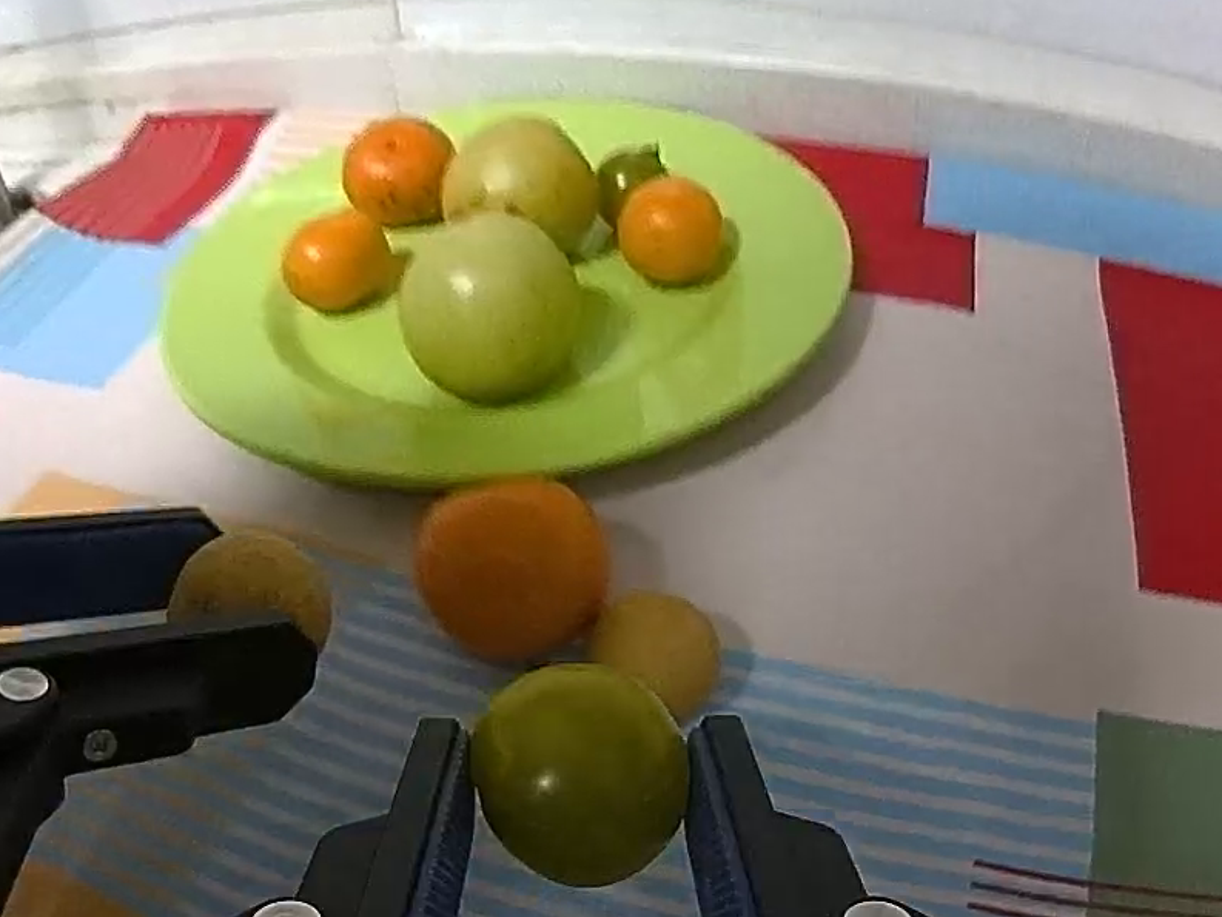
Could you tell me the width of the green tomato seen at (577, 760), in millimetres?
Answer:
25 mm.
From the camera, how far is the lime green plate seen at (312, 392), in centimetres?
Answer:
25.8 cm.
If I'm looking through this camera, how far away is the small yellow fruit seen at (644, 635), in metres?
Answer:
0.180 m.
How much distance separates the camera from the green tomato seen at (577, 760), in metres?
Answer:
0.106 m.
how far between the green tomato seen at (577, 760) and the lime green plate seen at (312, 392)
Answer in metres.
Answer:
0.179 m.
